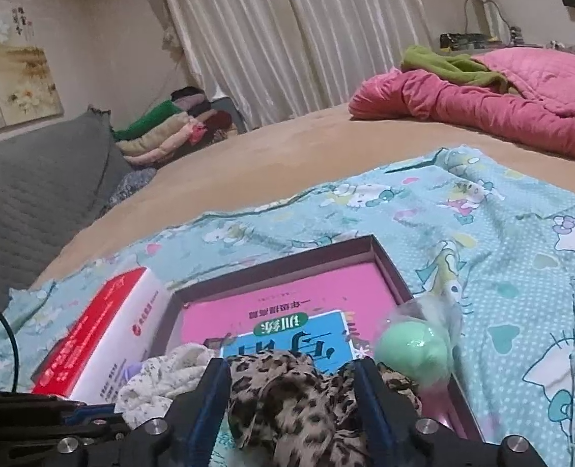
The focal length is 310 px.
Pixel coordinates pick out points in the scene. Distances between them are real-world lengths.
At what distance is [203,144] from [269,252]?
169.9 cm

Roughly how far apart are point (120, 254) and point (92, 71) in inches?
92.65

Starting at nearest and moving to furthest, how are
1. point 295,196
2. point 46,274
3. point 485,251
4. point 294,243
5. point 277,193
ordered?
point 485,251
point 294,243
point 295,196
point 277,193
point 46,274

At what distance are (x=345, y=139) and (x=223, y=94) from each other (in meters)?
2.117

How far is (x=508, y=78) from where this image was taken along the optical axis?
2.164ft

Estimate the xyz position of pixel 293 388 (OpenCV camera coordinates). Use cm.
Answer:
(0.2, 6.0, 11.3)

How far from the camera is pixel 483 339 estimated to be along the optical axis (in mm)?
184

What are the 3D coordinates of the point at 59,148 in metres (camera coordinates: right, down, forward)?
(-1.105, -0.468, 1.206)

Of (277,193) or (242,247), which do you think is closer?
(242,247)

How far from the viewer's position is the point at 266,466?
0.113m

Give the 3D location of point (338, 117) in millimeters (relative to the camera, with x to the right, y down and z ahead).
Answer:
(216, -517, 1309)

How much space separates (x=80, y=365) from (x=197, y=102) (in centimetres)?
251.1

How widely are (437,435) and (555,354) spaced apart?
17.2cm

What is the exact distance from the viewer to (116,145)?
5.767 feet

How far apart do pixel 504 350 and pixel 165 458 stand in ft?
0.708

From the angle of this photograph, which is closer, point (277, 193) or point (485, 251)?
point (485, 251)

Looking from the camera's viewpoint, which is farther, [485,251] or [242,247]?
[242,247]

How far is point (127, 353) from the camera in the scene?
0.230m

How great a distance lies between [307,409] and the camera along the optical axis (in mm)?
100

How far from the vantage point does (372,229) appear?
0.387 m

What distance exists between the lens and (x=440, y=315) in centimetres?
22.3

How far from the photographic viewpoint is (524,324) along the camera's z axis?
0.592ft

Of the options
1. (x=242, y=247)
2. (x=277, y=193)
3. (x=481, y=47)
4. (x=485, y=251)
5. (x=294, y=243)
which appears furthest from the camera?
(x=481, y=47)
